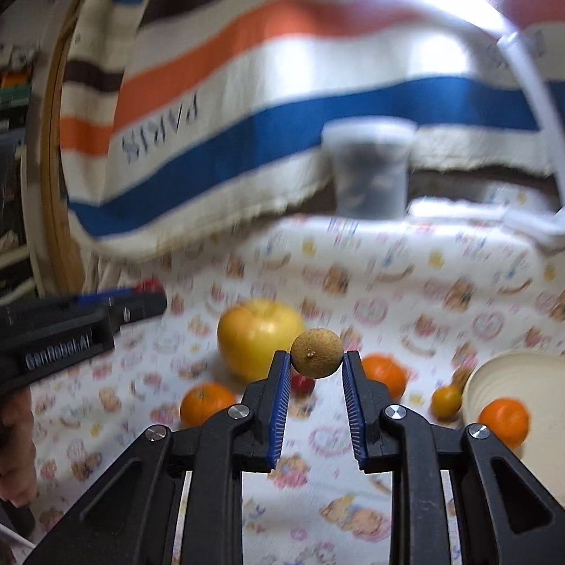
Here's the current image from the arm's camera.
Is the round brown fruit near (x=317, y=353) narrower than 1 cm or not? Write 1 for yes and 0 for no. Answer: 0
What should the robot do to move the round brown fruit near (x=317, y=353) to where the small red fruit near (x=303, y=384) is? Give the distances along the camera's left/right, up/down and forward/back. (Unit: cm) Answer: 1.2 to the left; 6.1 down; 12.5 forward
